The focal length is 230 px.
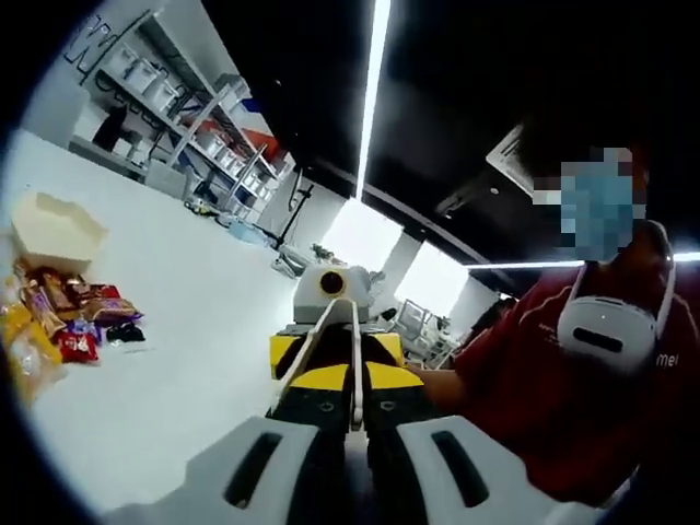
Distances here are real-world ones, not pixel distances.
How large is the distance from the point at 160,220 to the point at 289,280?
65.3cm

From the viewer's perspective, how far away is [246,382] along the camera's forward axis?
241 mm

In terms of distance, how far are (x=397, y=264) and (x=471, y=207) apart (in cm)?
249.6

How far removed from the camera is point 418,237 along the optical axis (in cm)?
571.1

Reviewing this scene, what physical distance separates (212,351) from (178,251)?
0.39 m

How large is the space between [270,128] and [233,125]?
1.73 meters

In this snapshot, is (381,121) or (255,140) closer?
(381,121)

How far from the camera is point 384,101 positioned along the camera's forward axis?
7.566 feet

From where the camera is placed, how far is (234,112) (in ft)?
7.46

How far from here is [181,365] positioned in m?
0.18

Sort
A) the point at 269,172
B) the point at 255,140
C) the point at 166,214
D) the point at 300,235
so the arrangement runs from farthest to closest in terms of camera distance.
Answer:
the point at 300,235 → the point at 269,172 → the point at 255,140 → the point at 166,214

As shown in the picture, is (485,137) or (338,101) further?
(338,101)

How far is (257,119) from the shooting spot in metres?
3.40

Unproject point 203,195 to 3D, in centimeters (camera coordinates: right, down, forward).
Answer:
(-241.7, -108.7, 303.2)

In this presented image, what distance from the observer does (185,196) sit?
1.38 m

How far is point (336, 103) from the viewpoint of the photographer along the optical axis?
2.75 m

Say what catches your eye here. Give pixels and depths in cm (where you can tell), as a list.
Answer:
- cream container [54, 230]
- counter [197, 349]: 23.2 cm

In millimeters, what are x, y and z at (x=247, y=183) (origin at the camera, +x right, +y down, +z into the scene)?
(-1921, -1434, 3675)
